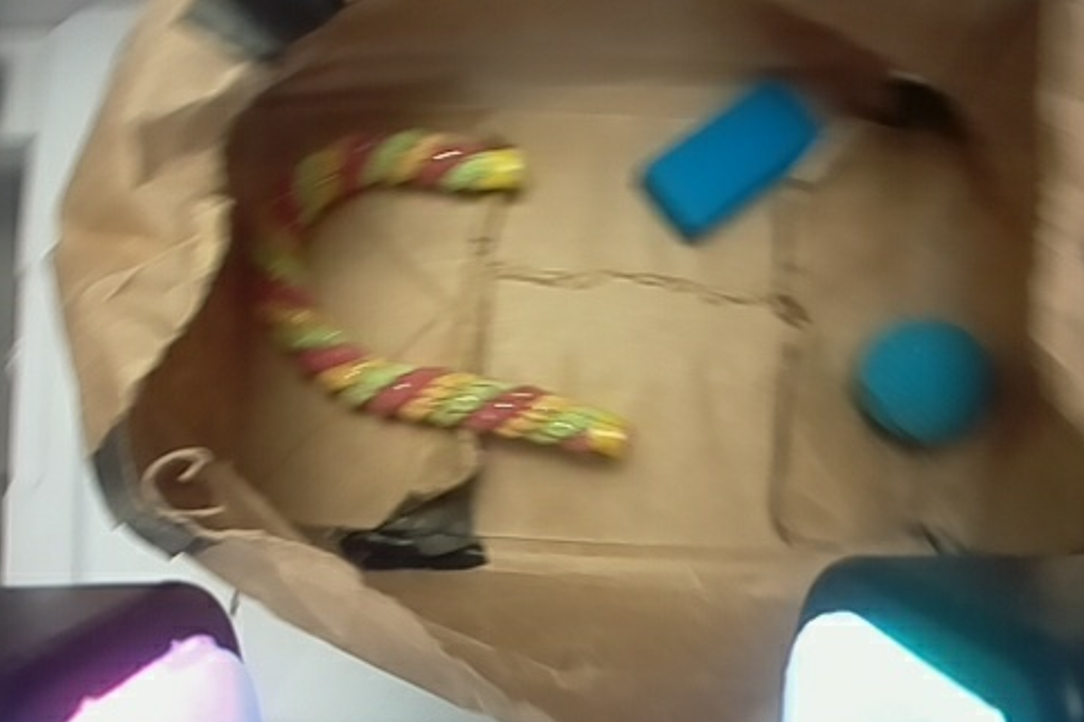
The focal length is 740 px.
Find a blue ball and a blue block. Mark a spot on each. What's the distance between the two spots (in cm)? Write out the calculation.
Blue ball: at (926, 383), depth ≈ 22.5 cm
Blue block: at (731, 157), depth ≈ 24.5 cm
Offset across the image ≈ 9.3 cm
Depth offset = 24.5 - 22.5 = 2.0 cm
Total distance = √(offset across the image² + depth offset²) = √(9.3² + 2.0²) = 9.5 cm
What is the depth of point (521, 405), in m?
0.221
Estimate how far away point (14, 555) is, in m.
0.250
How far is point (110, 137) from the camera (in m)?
0.152
